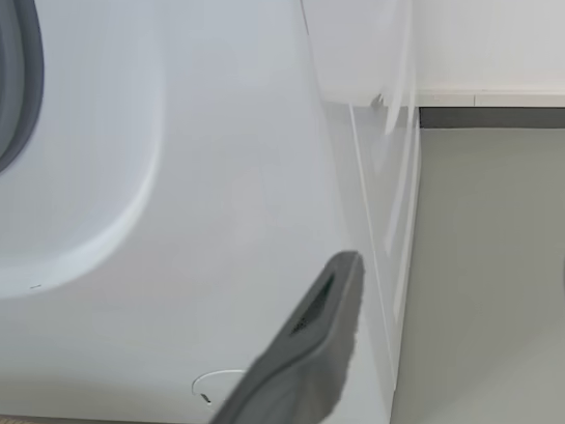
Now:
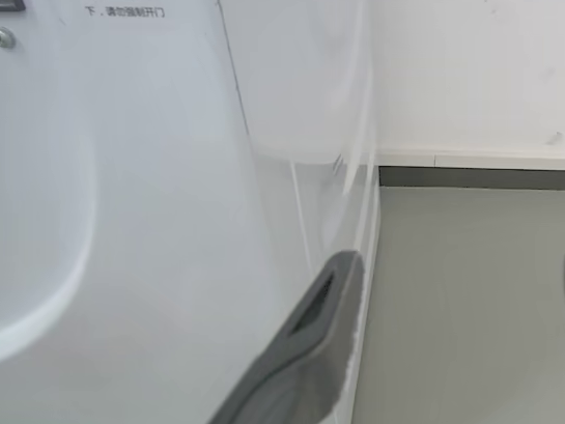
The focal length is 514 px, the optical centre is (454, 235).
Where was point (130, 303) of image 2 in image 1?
[196, 218]
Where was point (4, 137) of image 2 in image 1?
[71, 52]
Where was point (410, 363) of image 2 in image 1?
[454, 297]
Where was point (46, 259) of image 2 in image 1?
[114, 178]
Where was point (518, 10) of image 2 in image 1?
out of view
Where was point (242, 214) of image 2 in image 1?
[302, 122]
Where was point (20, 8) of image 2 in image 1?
out of view
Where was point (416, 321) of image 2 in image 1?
[459, 258]
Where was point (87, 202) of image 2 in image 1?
[153, 114]
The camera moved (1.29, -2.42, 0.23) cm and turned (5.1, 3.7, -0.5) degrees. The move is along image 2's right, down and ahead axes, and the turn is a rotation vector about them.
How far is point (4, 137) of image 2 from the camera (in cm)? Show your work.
Same point in image 1: (71, 52)
Lens distortion: too large to triangulate
Estimated depth ~ 25.0 cm
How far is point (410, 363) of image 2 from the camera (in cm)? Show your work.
Same point in image 1: (454, 297)
Lens distortion: small
Without the rotation = (454, 297) rotated by (-5.1, -3.7, 0.5) degrees = (420, 344)
Parallax in y = 344 - 363 = -19 px
Pixels from centre = 344 - 235 = 109 px
Depth = (focal length * move down - pixels from centre * move ahead) / parallax = (514 * (-2.42) - 109 * 0.23) / (-19) = (-1243.88 - 25.07) / (-19) = -1268.95 / (-19) = 66.8 cm
